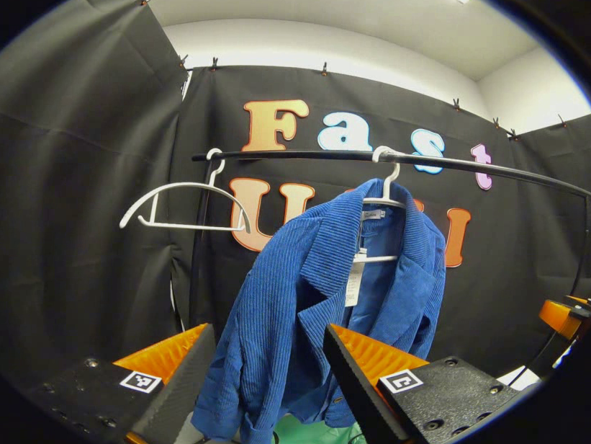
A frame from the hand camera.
> Which one is closer up, the surface at (294,279) or the surface at (245,206)?
The surface at (294,279)
> What depth would a depth sensor at the camera report for the curved black rail located at (461,166)?
28.9 cm
> Along the viewing direction, how far away is the blue corduroy jacket located at (309,315)?
24.1 cm
> Is the surface at (324,181) or the surface at (345,351) the nearer one?
The surface at (345,351)
